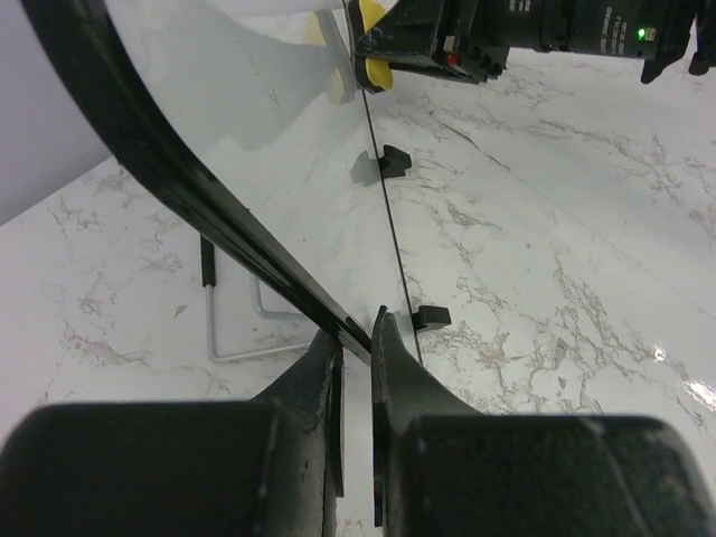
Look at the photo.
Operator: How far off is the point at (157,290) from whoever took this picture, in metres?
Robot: Maybe 0.348 m.
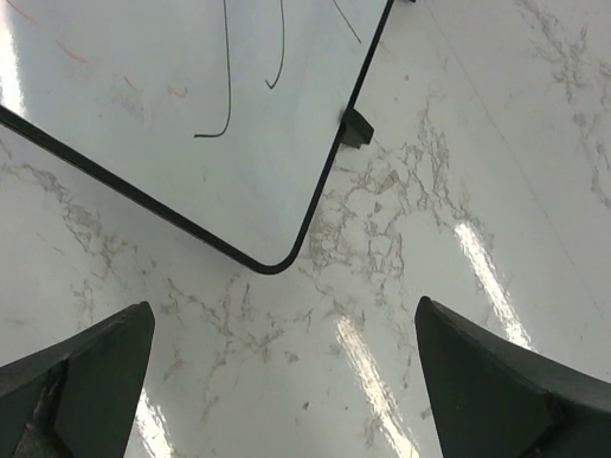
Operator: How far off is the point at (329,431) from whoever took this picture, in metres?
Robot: Maybe 0.301 m.
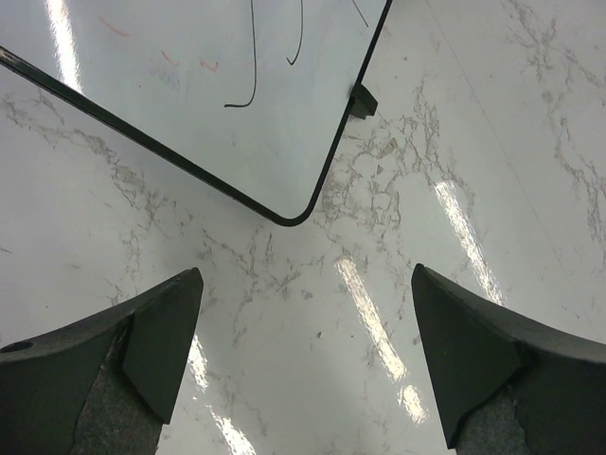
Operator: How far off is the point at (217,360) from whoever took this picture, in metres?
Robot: Maybe 0.279 m.
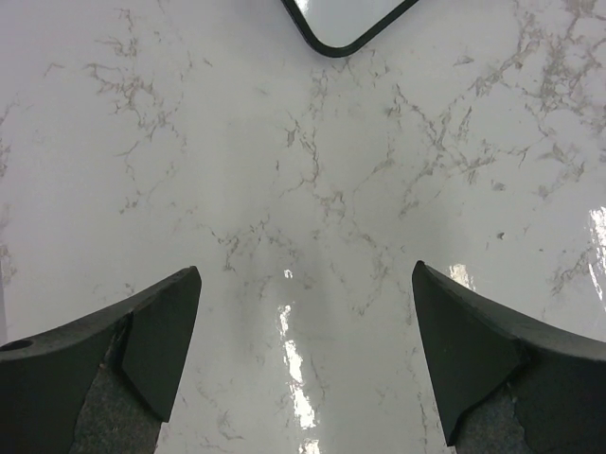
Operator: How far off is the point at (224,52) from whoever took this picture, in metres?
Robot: Maybe 0.266 m.
